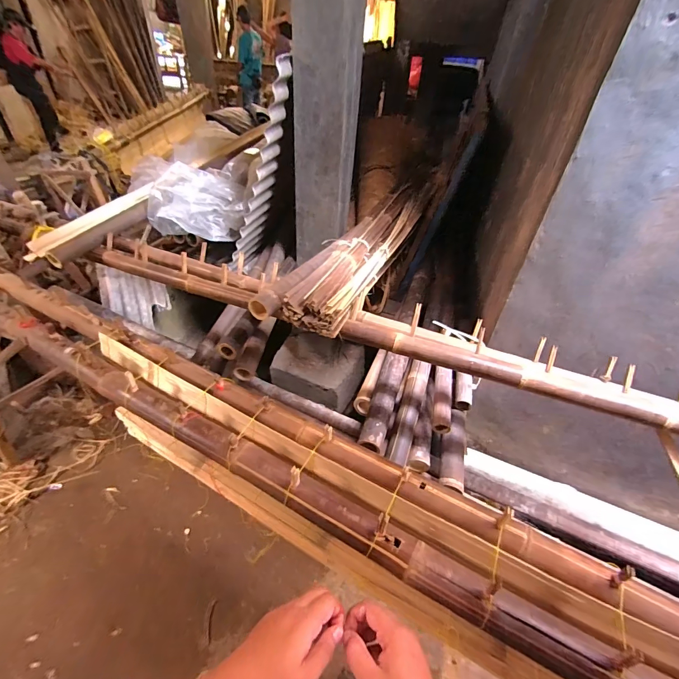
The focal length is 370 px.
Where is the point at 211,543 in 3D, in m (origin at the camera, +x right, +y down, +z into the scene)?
(-0.499, 0.794, 1.419)

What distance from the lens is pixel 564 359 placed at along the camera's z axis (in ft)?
3.72

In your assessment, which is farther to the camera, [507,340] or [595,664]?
[507,340]

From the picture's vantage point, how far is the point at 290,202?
5.768 feet

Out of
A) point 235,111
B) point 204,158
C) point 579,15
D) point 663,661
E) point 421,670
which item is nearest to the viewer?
point 421,670

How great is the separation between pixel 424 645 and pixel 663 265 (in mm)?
1394

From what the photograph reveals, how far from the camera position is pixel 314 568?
4.611ft

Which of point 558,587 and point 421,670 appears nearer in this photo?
point 421,670

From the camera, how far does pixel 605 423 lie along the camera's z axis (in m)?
1.27

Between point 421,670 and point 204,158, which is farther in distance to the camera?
point 204,158

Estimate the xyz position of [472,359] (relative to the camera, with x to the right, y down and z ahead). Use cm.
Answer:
(36.3, 5.6, 99.8)

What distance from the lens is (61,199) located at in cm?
225.3

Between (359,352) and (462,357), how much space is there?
51.50 inches

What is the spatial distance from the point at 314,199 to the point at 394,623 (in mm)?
1478

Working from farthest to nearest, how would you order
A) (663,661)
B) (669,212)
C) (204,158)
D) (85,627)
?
(204,158) > (85,627) > (669,212) > (663,661)

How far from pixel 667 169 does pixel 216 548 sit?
1.79 metres

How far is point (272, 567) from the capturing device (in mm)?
1386

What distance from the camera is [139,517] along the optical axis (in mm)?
1501

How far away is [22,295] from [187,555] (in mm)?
1089

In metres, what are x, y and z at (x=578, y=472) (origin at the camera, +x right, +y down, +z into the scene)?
(0.902, 0.505, 1.381)

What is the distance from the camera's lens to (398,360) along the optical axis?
1521 mm

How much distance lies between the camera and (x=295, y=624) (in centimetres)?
40.7

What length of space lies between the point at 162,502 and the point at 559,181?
180.0cm
